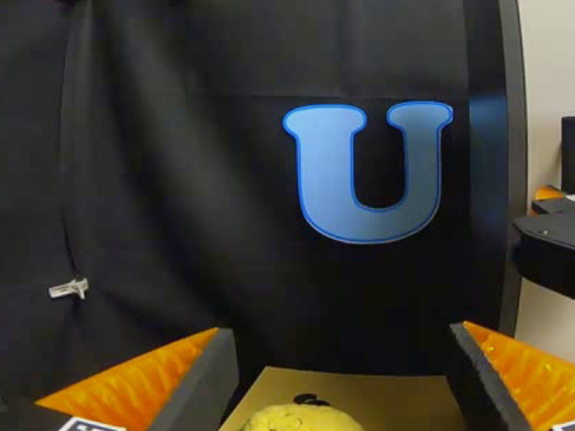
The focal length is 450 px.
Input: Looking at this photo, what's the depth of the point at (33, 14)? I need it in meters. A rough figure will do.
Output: 0.69
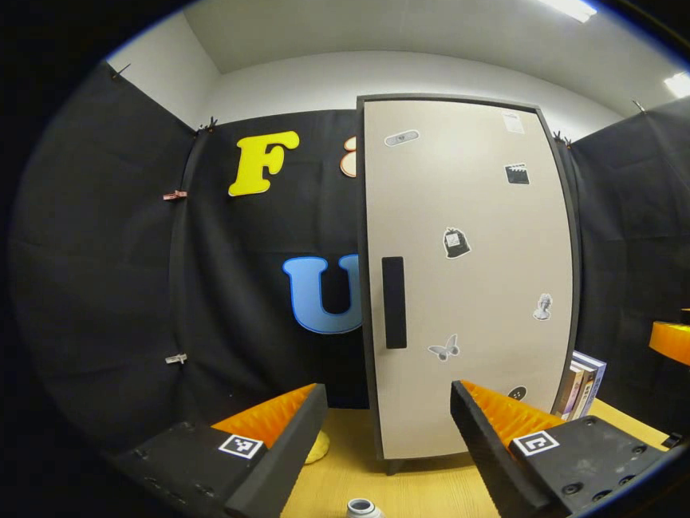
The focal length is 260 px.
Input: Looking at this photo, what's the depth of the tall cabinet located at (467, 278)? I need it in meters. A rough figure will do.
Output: 0.34
